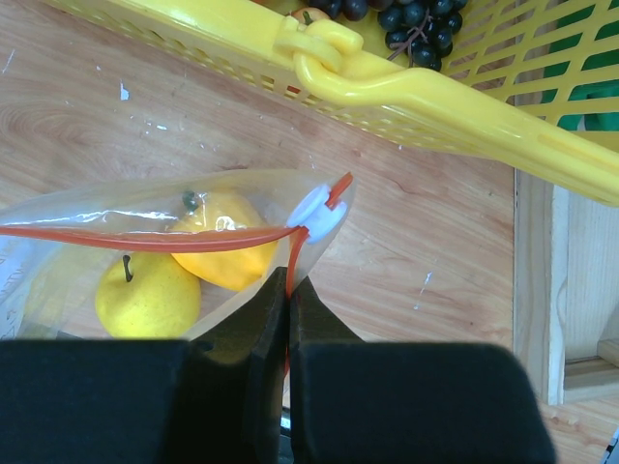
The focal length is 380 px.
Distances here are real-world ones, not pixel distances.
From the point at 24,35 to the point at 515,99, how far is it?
1.249ft

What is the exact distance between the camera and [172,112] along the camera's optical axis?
33.0cm

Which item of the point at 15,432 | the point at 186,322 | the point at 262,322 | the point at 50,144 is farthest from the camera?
the point at 50,144

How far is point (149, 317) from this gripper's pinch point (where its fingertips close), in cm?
17.4

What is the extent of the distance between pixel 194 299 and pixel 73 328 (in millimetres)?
140

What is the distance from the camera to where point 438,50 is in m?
0.320

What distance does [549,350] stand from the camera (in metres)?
0.348

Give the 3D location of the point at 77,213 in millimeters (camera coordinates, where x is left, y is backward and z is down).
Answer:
(200, -326, -14)

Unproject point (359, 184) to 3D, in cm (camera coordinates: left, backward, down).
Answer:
(-5.0, -35.8, -4.3)

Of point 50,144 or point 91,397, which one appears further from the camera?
point 50,144

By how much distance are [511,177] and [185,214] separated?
0.315 metres

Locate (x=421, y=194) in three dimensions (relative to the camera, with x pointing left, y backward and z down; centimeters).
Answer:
(-11.2, -36.6, -3.4)

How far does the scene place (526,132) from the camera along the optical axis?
0.383ft

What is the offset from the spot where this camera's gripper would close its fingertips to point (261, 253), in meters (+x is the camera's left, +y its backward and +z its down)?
(0.026, -0.125, -0.002)

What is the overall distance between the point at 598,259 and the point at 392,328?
0.230 meters

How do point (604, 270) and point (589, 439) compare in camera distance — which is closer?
point (604, 270)

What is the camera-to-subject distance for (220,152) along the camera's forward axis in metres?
0.339

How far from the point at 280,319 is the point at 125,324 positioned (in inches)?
8.85

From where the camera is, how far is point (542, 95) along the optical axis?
0.211 metres

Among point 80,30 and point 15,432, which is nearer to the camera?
point 15,432

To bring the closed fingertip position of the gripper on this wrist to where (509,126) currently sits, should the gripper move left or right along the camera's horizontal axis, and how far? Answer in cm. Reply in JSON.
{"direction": "right", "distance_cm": 6.9}

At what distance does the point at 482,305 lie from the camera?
391 mm

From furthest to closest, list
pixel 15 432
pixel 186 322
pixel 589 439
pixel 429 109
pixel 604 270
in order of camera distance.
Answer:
1. pixel 589 439
2. pixel 604 270
3. pixel 186 322
4. pixel 429 109
5. pixel 15 432

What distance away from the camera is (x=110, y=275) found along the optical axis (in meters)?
0.289

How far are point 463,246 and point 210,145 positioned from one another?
10.45 inches

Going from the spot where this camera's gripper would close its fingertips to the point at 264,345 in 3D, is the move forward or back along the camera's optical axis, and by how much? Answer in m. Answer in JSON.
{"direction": "back", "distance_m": 0.074}

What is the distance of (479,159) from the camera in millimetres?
367
